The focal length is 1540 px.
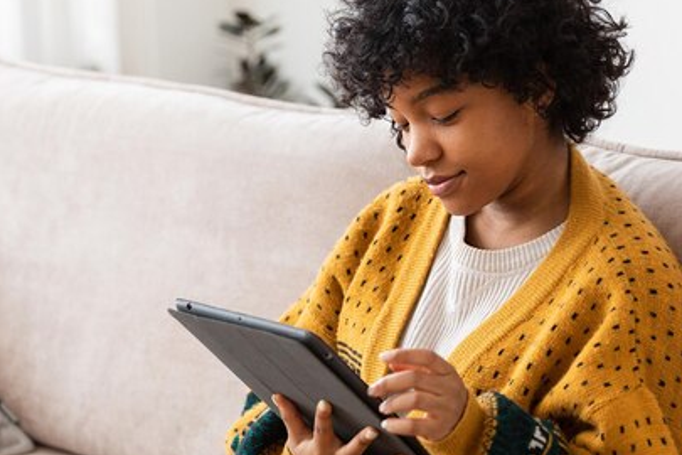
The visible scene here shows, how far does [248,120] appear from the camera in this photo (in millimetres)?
2065

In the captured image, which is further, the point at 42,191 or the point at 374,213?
the point at 42,191

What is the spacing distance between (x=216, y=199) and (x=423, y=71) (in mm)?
628

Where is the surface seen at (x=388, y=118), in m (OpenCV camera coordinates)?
(0.06, -0.13, 1.90)

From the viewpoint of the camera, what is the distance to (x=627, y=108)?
2.90 metres

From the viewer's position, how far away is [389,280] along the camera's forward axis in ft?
5.43

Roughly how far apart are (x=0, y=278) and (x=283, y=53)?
136 centimetres

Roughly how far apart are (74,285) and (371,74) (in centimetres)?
79

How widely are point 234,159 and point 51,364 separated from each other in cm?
41

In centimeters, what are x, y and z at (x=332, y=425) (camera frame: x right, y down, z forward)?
(-1, 19, 150)

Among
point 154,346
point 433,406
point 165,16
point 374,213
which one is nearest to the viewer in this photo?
point 433,406

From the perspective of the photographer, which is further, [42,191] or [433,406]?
[42,191]

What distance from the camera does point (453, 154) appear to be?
148 centimetres

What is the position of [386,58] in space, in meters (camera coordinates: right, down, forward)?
(0.04, -0.16, 1.48)

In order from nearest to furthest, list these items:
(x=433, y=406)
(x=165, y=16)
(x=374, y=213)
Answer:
1. (x=433, y=406)
2. (x=374, y=213)
3. (x=165, y=16)

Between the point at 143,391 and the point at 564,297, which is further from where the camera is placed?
the point at 143,391

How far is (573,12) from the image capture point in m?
1.50

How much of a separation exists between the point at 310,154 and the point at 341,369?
0.66m

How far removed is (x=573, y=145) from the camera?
162 cm

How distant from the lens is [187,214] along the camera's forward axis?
2061mm

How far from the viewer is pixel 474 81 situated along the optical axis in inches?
57.4

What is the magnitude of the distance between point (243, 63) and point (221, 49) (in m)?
0.13

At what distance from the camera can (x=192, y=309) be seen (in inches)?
55.9
